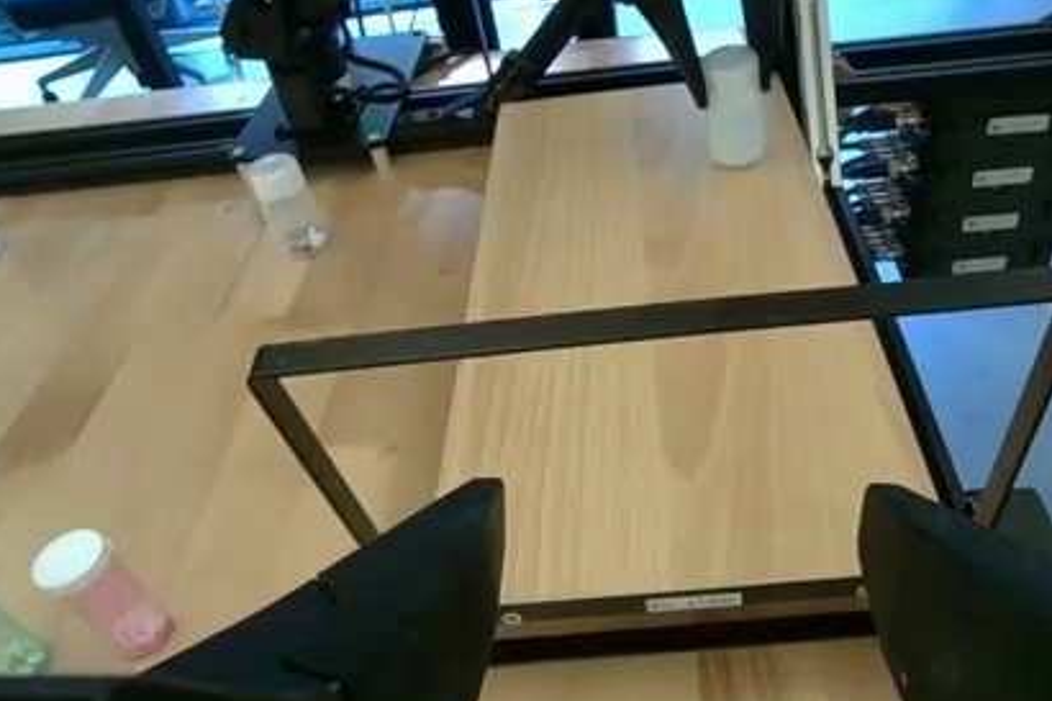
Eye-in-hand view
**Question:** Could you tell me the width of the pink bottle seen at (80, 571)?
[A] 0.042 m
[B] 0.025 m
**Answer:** [B]

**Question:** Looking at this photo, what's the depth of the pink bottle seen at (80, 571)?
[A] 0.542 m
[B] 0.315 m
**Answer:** [B]

